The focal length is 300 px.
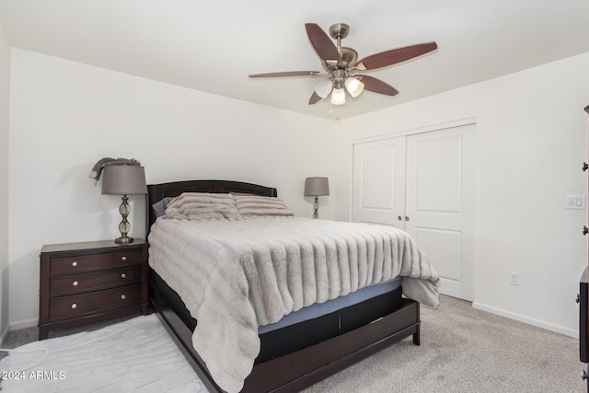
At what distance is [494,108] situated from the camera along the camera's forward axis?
3139 mm

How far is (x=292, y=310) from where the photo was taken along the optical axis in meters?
1.62

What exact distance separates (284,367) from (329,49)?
74.0 inches

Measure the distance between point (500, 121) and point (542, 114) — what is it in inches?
13.8

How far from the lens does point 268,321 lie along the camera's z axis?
1.52 metres

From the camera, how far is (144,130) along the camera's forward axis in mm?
3227

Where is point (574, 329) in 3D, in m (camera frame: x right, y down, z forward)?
(2.39, 1.13, 2.57)

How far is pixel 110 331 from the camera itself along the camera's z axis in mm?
2504

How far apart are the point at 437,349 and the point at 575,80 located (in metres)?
2.59

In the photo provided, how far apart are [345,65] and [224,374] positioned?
6.67 ft

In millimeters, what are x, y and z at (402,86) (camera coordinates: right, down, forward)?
(1227, -1243, 3420)

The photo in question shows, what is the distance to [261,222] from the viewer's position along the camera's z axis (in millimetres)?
2908

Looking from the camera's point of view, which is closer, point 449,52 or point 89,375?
point 89,375

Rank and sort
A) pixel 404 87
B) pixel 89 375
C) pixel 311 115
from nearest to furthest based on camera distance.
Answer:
pixel 89 375
pixel 404 87
pixel 311 115

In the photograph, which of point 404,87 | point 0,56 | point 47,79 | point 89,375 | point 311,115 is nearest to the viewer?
point 89,375

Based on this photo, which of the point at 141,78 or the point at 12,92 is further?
the point at 141,78

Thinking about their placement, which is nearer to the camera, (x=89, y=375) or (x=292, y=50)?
(x=89, y=375)

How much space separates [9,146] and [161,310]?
1915 mm

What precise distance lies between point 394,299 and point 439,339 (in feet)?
1.87

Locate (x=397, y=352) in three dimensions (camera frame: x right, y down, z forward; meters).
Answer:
(0.77, 1.17, 2.25)

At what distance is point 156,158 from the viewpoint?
10.9ft

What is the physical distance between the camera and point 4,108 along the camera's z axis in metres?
2.43

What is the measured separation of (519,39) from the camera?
2375mm
